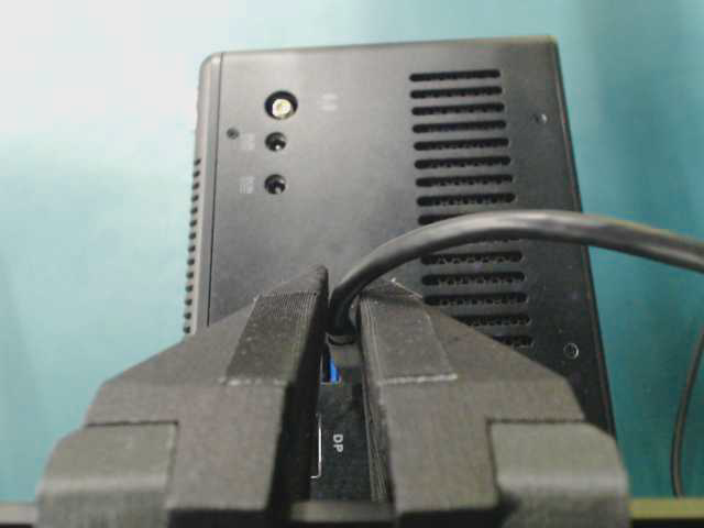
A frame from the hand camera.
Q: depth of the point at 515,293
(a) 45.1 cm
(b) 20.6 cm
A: (b) 20.6 cm
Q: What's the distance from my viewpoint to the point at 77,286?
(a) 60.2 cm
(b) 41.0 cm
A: (b) 41.0 cm
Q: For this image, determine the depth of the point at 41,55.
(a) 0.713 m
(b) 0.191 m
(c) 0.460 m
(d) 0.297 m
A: (c) 0.460 m
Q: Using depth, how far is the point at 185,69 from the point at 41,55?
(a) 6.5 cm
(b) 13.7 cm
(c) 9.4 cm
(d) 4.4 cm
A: (c) 9.4 cm
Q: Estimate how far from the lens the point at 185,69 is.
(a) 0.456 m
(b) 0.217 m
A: (a) 0.456 m
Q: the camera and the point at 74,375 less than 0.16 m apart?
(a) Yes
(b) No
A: (b) No
